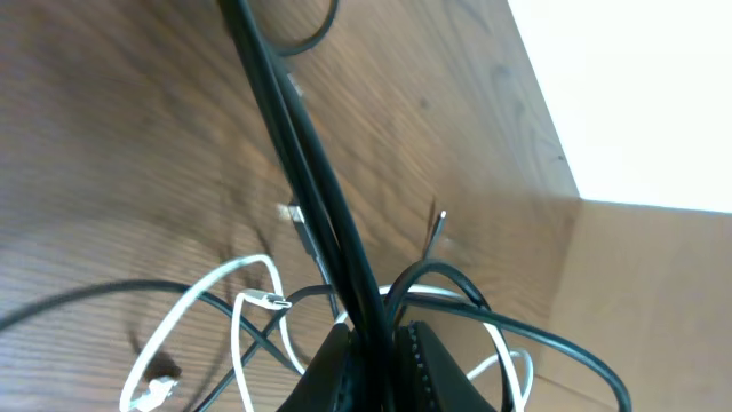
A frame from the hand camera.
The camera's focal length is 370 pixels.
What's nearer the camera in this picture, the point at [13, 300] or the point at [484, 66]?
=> the point at [13, 300]
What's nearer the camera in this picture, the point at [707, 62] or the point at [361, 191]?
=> the point at [361, 191]
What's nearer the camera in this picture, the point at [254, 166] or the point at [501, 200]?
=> the point at [254, 166]
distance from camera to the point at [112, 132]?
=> 0.173 m
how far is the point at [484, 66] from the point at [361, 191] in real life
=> 0.248 m
